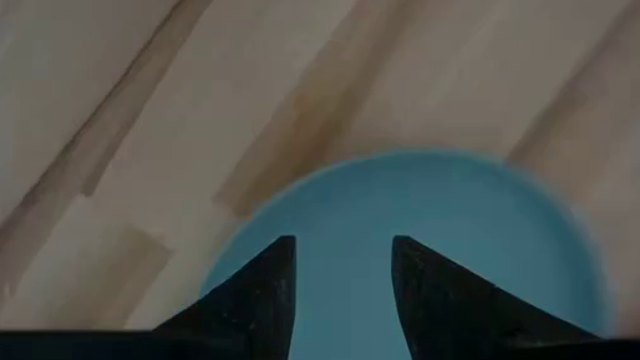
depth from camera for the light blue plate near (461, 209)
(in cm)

17.9 centimeters

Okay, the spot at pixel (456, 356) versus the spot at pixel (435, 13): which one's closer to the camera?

the spot at pixel (456, 356)

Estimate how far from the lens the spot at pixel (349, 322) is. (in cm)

18.6 centimeters

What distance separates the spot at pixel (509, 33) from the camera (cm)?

16.8 centimeters

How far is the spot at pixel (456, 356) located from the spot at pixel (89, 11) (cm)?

16.3 centimeters

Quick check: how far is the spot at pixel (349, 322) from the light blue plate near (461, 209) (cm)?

7.2 centimeters

